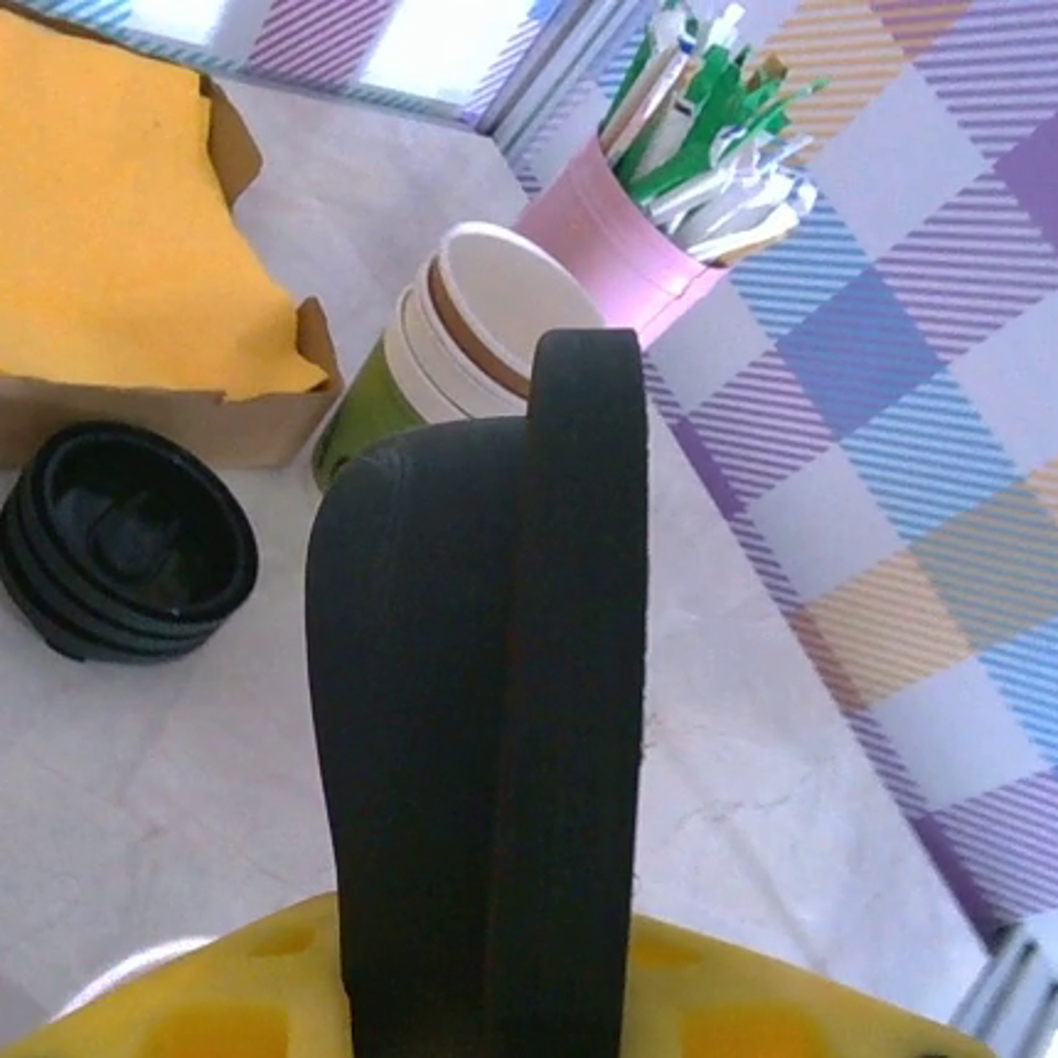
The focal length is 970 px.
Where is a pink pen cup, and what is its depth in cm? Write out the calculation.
Position in the image: (586, 222)
Edge pixels: (554, 185), (683, 311)
Span in pixels = √((683 − 554)² + (311 − 185)²) = 180 px
Actual span ≈ 9.4 cm
Distance = focal length × actual span ÷ span in pixels = 970 × 9.4 ÷ 180 = 50.7 cm
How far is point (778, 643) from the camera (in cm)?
66.0
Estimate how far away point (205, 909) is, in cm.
34.2
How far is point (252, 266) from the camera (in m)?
0.460
